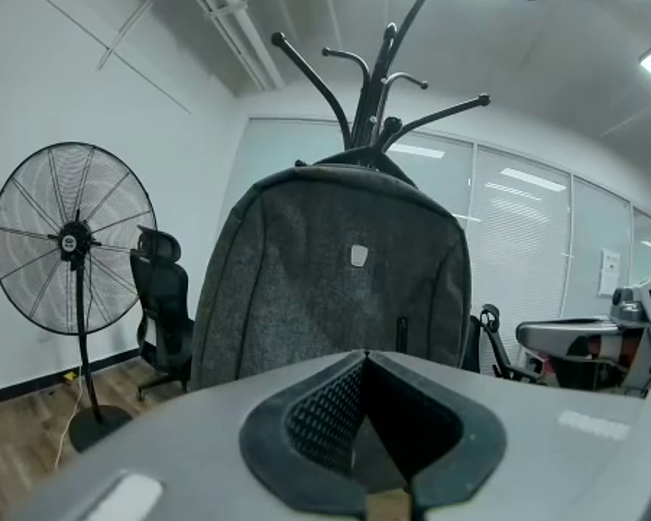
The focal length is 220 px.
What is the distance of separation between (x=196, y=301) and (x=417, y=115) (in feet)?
8.216

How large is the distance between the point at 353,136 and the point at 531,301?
1913 mm

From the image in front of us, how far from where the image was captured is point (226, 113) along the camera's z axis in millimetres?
1781

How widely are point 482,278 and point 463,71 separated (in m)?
1.861

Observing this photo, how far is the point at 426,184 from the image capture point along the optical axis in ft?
4.874

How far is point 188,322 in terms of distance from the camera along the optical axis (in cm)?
111.7

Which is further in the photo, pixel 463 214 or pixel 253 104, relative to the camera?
pixel 253 104

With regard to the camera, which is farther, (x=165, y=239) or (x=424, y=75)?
(x=424, y=75)

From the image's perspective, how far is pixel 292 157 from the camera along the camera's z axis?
173.6 centimetres

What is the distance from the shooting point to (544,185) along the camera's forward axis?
1.210m

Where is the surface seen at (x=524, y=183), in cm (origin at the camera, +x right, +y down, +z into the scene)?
(159.3, -63.0, 126.3)

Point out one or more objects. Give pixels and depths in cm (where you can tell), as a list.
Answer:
- standing fan [71,238]
- black coat rack [382,71]: 30.4 cm

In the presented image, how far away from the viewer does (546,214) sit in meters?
1.218

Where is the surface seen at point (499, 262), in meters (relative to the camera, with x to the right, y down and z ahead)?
(1.308, 0.029, 1.332)

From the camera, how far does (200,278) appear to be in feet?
6.248

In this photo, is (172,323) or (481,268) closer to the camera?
(172,323)

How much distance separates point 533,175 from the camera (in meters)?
1.236

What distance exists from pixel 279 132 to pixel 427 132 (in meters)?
1.263
